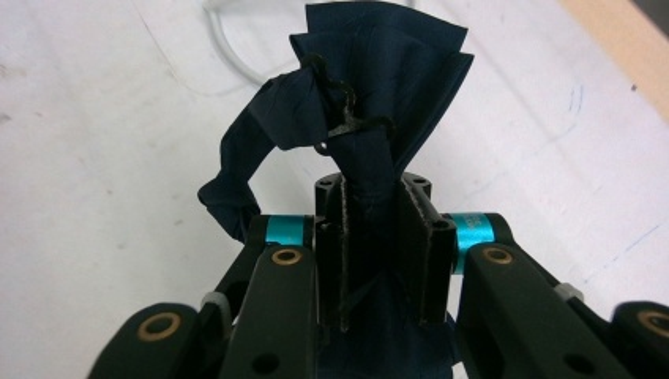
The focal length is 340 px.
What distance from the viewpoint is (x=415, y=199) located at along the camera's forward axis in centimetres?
8.9

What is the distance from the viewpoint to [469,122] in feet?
0.677

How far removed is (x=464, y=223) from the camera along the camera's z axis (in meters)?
0.084

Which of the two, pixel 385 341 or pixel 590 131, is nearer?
pixel 385 341

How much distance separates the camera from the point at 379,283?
93 mm

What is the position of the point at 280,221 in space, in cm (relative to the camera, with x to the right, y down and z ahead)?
(-1.4, 0.8, 8.6)

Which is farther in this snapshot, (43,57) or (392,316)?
(43,57)

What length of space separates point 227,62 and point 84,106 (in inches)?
3.55

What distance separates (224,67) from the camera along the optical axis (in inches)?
8.41

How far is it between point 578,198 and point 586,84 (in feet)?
0.247

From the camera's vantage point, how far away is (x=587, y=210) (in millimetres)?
193

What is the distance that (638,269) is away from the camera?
186 millimetres

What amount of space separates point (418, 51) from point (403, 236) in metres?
0.049

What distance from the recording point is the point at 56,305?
17.9 centimetres

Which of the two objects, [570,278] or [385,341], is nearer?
[385,341]

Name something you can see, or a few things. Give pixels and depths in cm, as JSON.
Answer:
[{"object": "dark cloth", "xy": [371, 101], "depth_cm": 9.2}]

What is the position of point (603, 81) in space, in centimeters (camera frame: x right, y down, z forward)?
(16.9, -6.8, 21.4)
